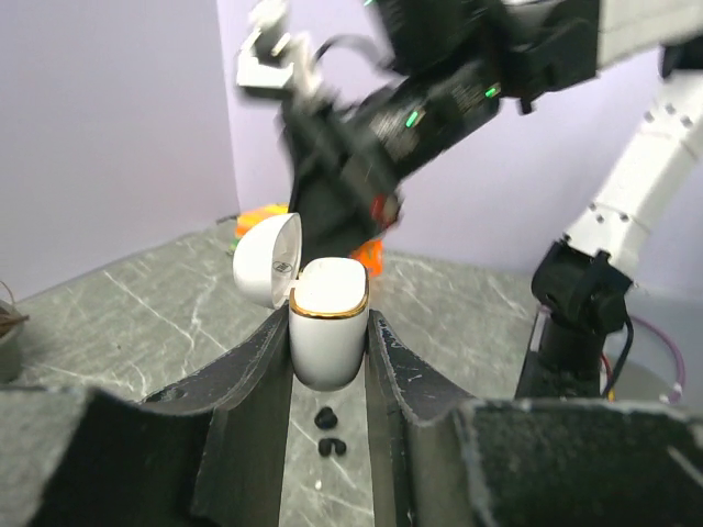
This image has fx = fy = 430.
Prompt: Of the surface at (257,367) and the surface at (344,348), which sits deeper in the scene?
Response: the surface at (344,348)

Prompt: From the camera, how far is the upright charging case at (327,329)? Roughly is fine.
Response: about 11 cm

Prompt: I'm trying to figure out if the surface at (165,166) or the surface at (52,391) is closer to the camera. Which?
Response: the surface at (52,391)

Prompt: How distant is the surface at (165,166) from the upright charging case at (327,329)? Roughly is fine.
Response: about 87 cm

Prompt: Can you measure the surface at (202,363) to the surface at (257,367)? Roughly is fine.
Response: about 48 cm

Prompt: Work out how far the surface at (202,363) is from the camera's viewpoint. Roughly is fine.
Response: about 53 cm

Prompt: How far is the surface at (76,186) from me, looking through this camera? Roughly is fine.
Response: about 73 cm

